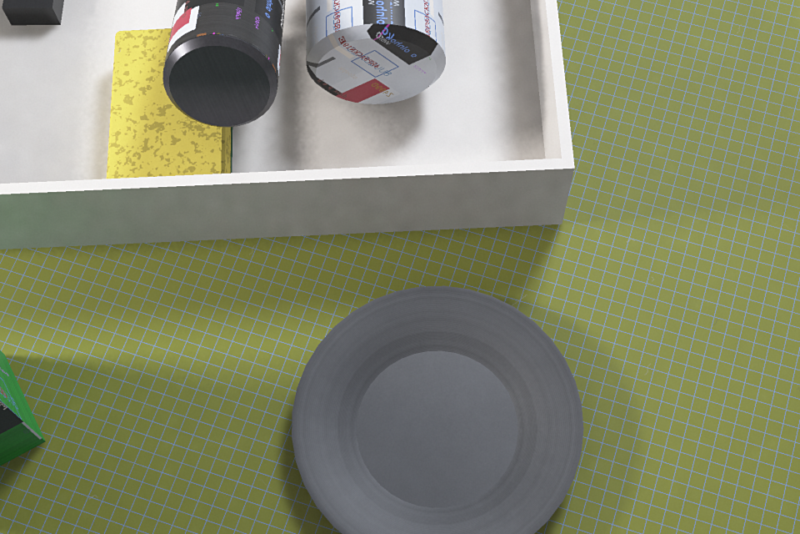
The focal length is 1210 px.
Q1. Estimate depth: the plate @ column 437, row 418. I need it in centimetres.
A1. Approx. 71.3 cm

Q2. How much distance separates the camera from the spot at column 192, row 101, in centimetres?
A2. Approx. 70.3 cm

Q3. From this vantage point, how far off is the spot at column 758, row 342, in centimetres?
A3. Approx. 73.1 cm

Q4. How far off is the spot at column 427, row 423 from the plate @ column 437, row 418, in centimetres?
A4. Approx. 0.7 cm

Q5. Give the depth of the spot at column 364, row 399 relative to the camera. I need it in centimetres.
A5. Approx. 71.9 cm

Q6. distance from camera to the spot at column 252, row 364, in centimetres?
A6. Approx. 73.4 cm

Q7. Distance of the spot at column 427, row 423 from the lens, in centimetres?
A7. Approx. 71.2 cm

